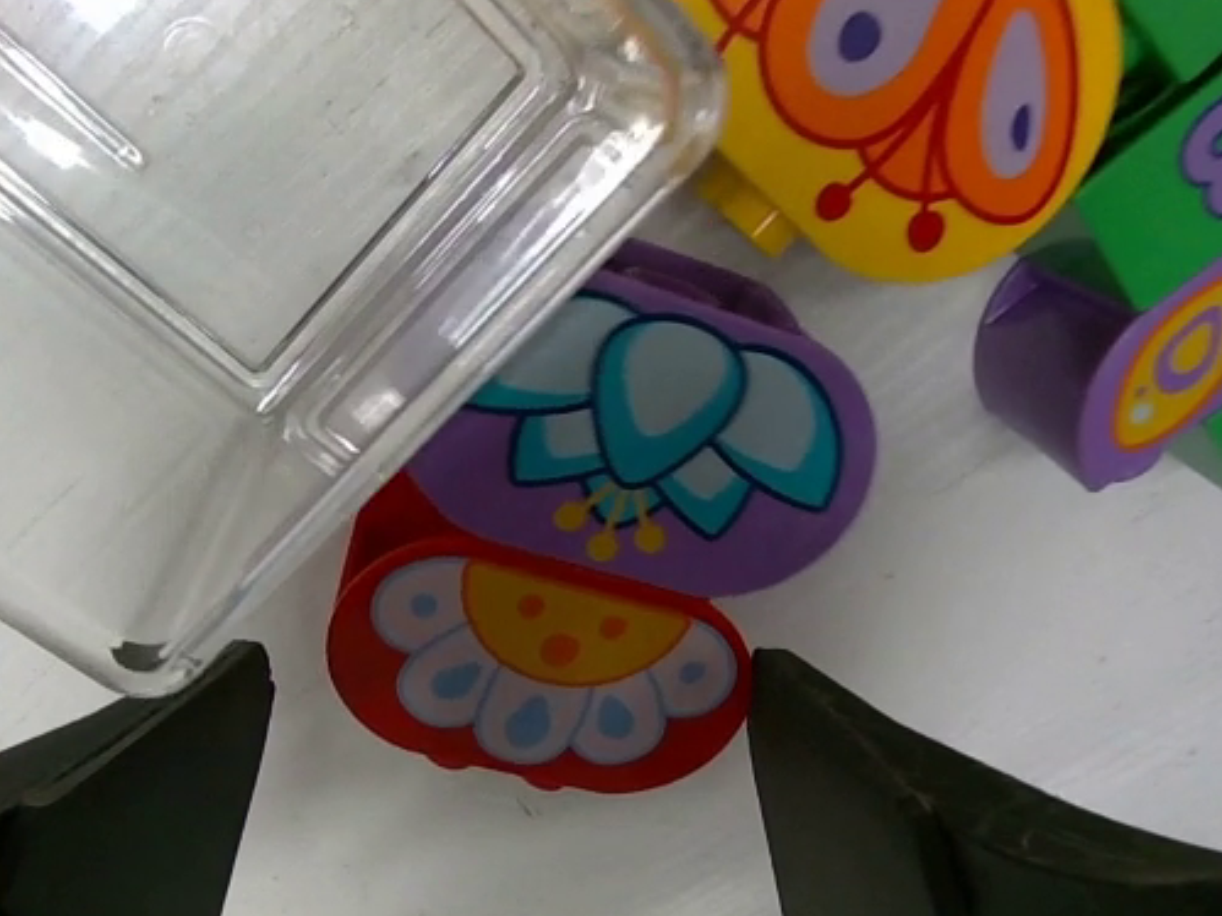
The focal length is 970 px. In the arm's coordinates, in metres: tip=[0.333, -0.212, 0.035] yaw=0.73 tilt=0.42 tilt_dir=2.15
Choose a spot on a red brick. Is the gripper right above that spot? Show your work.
Red brick: pixel (537, 660)
Going straight down, the gripper lands at: (502, 668)
Error right in the image: about 0.005 m
Error up in the image: about 0.007 m
Image right, in the arm's axes = (cos(yaw), sin(yaw)) = (cos(0.73), sin(0.73)) = (0.745, 0.667)
Image up, in the arm's axes = (-sin(yaw), cos(yaw)) = (-0.667, 0.745)
Move = error right * image right + error up * image up = 0.005 * (0.745, 0.667) + 0.007 * (-0.667, 0.745) = (-0.001, 0.009) m
New position = tip + move = (0.333, -0.212) + (-0.001, 0.009) = (0.332, -0.203) m
Length of the move = sqrt((-0.001)^2 + 0.009^2) = 0.009 m
Lined up (within 0.02 m)? 0.009 < 0.02, so yes
